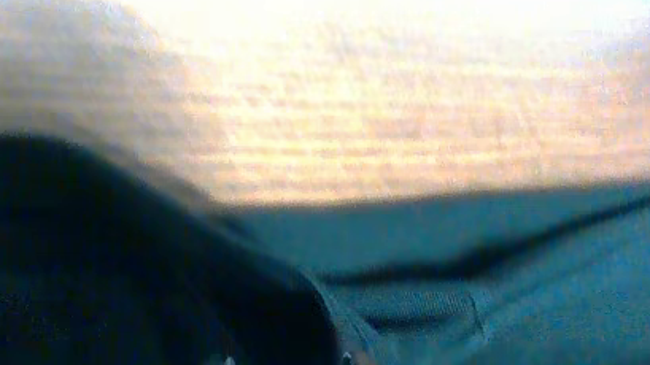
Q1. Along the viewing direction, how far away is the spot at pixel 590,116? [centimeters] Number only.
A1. 28

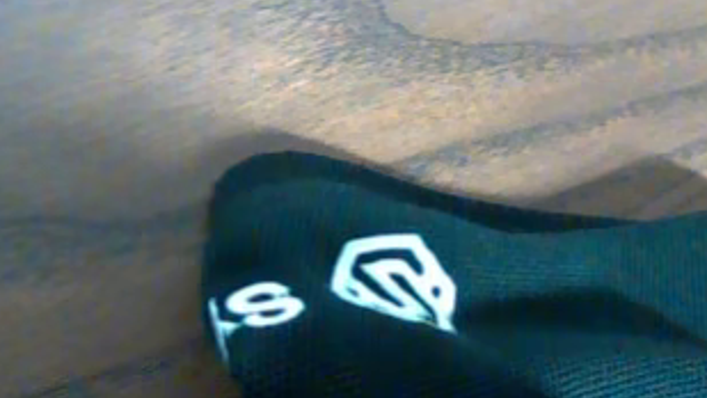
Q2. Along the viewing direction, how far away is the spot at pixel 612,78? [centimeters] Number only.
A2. 15

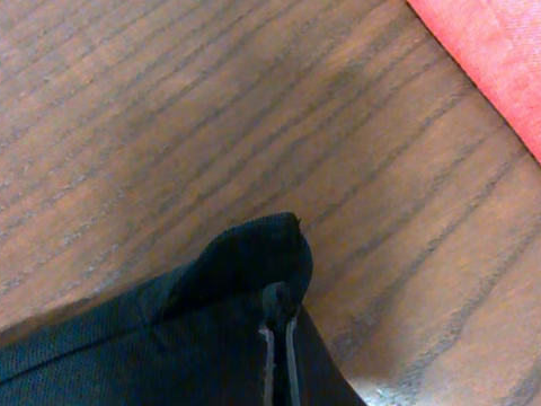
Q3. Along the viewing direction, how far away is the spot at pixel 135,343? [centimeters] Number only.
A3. 10

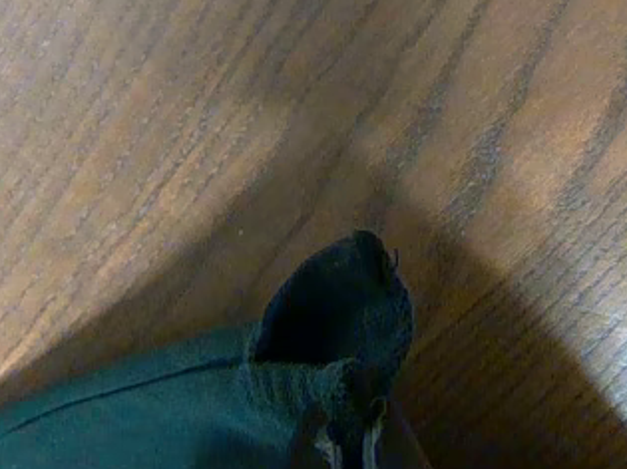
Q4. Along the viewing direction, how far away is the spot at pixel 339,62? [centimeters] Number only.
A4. 18

